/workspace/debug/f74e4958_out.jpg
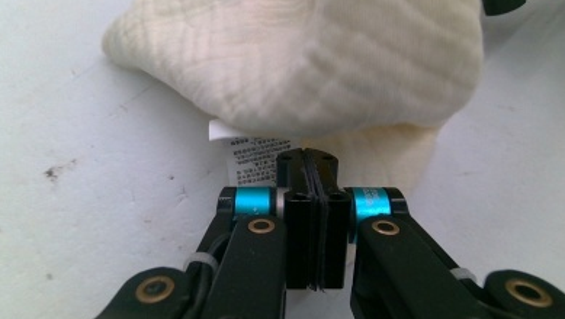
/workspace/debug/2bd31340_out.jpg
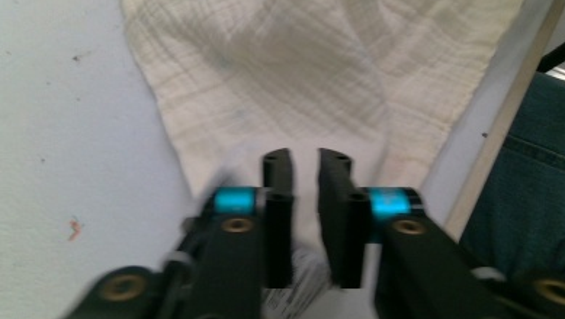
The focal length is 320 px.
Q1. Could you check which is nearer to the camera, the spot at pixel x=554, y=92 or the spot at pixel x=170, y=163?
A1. The spot at pixel x=170, y=163

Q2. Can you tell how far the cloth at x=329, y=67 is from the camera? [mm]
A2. 190 millimetres

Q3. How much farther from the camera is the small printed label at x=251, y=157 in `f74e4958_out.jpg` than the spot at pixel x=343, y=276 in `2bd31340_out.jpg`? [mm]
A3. 37 millimetres

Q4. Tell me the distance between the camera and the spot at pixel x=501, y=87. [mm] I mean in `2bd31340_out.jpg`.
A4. 200 millimetres

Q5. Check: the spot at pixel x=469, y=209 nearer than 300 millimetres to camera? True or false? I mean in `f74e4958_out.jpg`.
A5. True

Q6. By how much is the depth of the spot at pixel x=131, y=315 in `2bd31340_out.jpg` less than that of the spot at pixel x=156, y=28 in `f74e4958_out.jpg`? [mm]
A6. 77 millimetres

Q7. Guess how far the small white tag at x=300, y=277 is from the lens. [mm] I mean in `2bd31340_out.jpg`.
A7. 126 millimetres

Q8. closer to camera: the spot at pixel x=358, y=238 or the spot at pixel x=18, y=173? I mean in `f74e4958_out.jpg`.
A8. The spot at pixel x=358, y=238

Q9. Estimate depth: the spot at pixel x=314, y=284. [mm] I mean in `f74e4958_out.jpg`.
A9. 82 millimetres

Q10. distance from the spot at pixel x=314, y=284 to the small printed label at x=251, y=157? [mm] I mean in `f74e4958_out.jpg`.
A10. 55 millimetres

